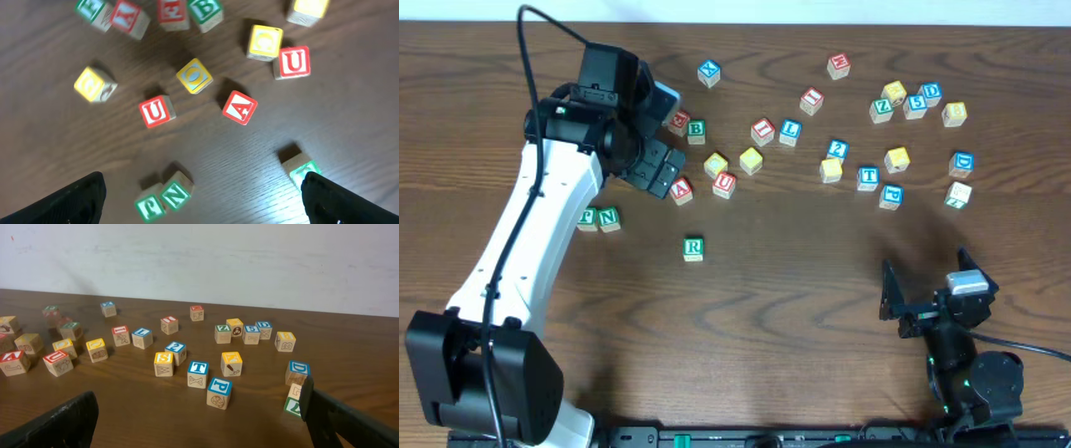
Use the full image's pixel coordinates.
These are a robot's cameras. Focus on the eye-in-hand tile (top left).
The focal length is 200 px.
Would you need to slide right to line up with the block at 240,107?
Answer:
Yes
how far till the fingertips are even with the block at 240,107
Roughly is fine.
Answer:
Approx. 13 centimetres
